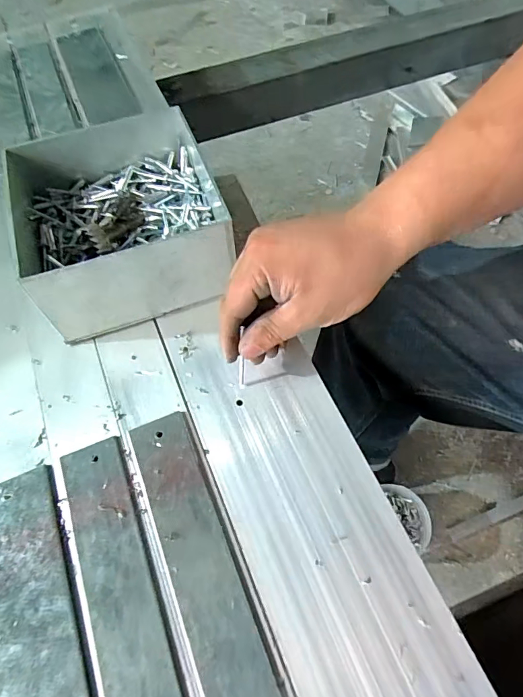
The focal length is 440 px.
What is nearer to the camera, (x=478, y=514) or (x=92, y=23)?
(x=92, y=23)

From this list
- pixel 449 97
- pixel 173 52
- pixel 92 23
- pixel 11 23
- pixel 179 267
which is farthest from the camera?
pixel 11 23

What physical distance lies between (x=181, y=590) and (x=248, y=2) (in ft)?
7.066

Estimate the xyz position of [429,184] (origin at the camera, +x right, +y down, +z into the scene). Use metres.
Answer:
(0.103, -0.100, 0.271)

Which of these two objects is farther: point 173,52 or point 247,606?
point 173,52

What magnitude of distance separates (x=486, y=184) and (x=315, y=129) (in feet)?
3.821

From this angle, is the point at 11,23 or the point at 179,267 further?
the point at 11,23

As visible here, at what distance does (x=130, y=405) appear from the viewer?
331mm

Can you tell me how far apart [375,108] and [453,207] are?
127.7cm

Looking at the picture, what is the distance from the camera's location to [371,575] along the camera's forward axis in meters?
0.270

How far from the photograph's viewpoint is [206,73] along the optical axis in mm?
717

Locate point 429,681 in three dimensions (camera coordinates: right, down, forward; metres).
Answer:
(0.093, 0.184, 0.245)

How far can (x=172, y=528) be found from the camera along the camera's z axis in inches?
11.23

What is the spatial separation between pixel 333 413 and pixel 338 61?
0.689m

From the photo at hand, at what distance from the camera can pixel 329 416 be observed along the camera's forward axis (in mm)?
323

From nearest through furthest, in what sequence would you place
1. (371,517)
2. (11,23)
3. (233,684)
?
(233,684) → (371,517) → (11,23)

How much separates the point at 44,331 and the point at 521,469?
0.836 m

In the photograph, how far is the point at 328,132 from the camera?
131.4cm

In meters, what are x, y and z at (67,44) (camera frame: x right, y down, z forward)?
(-0.254, -0.399, 0.579)

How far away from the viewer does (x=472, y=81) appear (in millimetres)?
1383

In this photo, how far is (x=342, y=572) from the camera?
0.894ft

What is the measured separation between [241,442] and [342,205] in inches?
40.69

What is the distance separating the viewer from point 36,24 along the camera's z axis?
1.806 meters
